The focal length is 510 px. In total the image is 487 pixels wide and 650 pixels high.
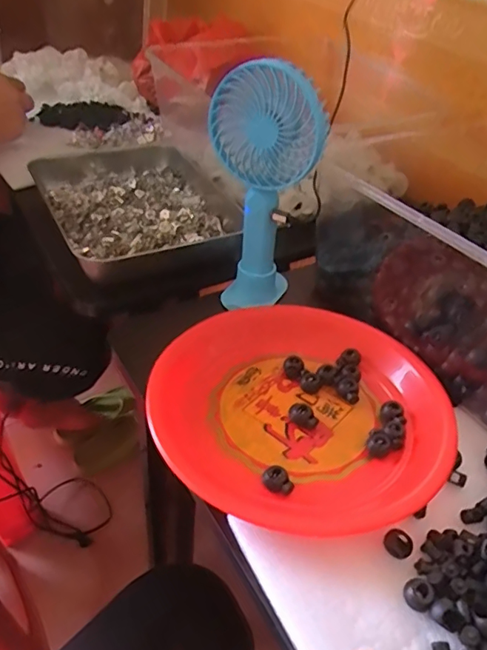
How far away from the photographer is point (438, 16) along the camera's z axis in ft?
2.078

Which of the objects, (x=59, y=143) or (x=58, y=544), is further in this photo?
(x=58, y=544)

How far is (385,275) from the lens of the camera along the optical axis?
0.507 metres

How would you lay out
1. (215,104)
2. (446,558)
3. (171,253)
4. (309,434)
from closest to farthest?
(446,558), (309,434), (215,104), (171,253)

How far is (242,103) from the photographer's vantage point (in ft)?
1.426

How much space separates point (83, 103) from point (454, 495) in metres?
0.827

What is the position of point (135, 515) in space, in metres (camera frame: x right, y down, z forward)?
(-0.232, 0.410, 1.108)

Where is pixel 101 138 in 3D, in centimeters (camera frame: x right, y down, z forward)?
(-21.3, -28.0, 77.1)

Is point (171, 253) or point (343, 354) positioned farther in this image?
point (171, 253)

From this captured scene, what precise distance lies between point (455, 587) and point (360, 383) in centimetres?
17.1

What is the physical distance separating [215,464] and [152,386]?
0.255ft

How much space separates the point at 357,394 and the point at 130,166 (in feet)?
1.494

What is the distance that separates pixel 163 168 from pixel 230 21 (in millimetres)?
409

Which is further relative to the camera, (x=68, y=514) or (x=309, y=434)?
(x=68, y=514)

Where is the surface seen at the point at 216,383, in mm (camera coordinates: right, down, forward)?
(-23, 50, 441)

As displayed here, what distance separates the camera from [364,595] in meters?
0.310

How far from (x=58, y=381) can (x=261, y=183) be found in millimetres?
507

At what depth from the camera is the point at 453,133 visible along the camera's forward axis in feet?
1.972

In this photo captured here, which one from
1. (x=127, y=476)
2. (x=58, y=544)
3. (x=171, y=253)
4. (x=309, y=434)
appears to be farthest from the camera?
(x=127, y=476)

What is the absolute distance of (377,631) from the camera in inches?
11.71

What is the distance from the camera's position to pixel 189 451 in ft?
1.178

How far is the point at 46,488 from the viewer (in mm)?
1125

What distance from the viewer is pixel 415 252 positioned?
0.495 m
